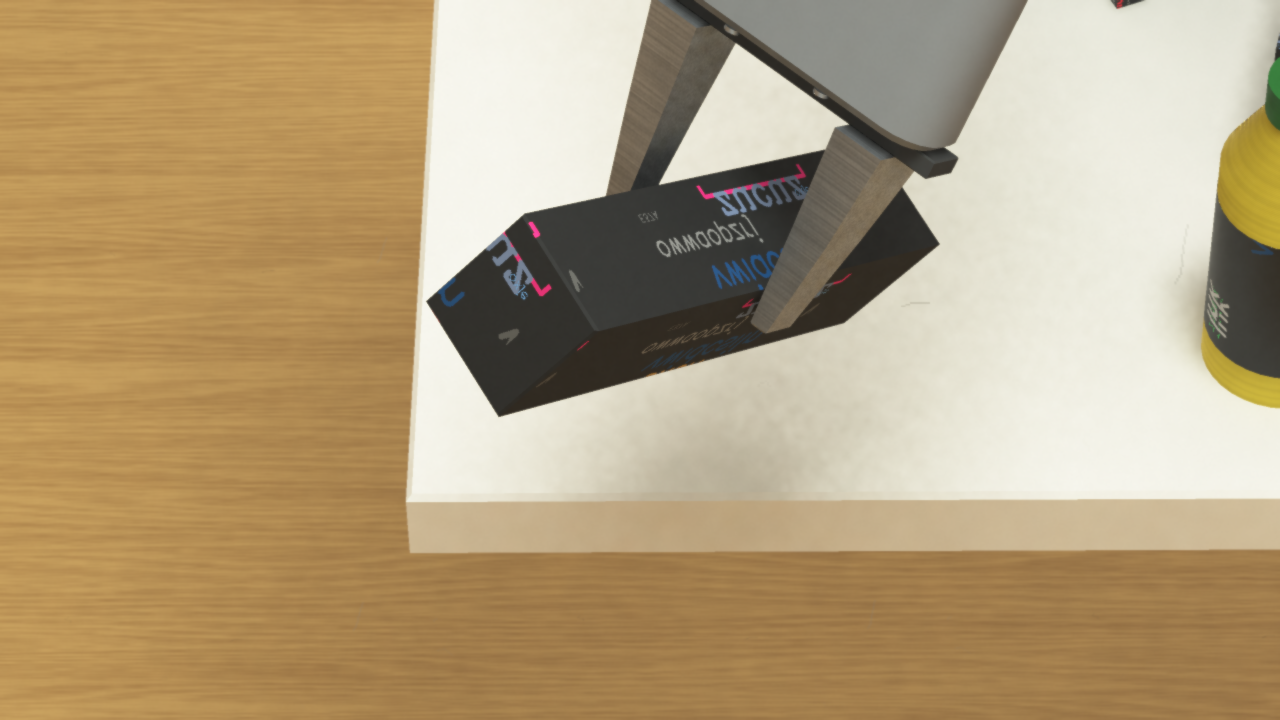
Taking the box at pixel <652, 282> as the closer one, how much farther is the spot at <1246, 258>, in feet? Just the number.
0.8
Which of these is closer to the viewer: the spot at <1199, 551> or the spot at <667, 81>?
spot at <667, 81>
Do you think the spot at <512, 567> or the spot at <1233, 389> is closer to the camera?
spot at <1233, 389>
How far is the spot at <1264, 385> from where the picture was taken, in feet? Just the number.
5.2
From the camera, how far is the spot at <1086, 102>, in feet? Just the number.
5.6
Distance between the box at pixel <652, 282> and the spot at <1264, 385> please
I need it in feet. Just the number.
1.1
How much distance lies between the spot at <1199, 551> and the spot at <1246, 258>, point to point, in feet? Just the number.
4.0
